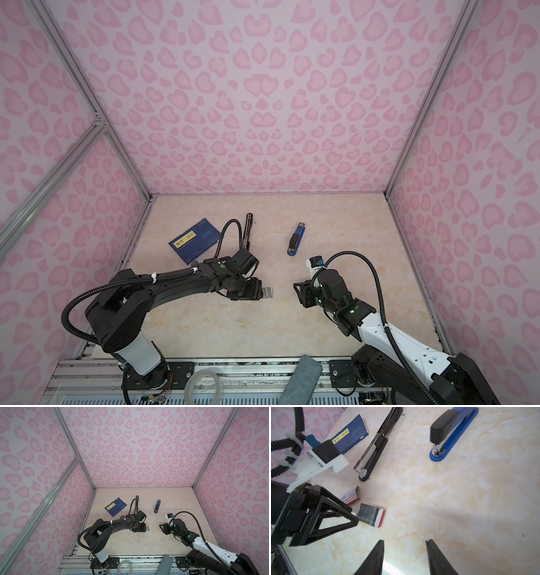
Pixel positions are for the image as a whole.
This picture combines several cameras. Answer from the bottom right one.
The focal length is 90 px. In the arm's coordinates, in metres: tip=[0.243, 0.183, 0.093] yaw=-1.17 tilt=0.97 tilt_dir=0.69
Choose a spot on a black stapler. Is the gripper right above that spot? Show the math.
Black stapler: at (375, 446)
Spot straight below the gripper: (422, 542)
Error right in the picture ≈ -0.117 m
Error up in the picture ≈ 0.244 m
Picture right, in the arm's axes = (cos(yaw), sin(yaw)) = (cos(-1.17), sin(-1.17)) = (0.390, -0.921)
Picture up, in the arm's axes = (-sin(yaw), cos(yaw)) = (0.921, 0.390)
Move = error right × picture right + error up × picture up = -0.117 × (0.390, -0.921) + 0.244 × (0.921, 0.390) = (0.179, 0.203) m
Target = tip + move = (0.243, 0.183) + (0.179, 0.203) = (0.422, 0.386) m
Distance to move = √(0.179² + 0.203²) = 0.271 m
Lined up (within 0.02 m)? 0.271 ≥ 0.02, so no
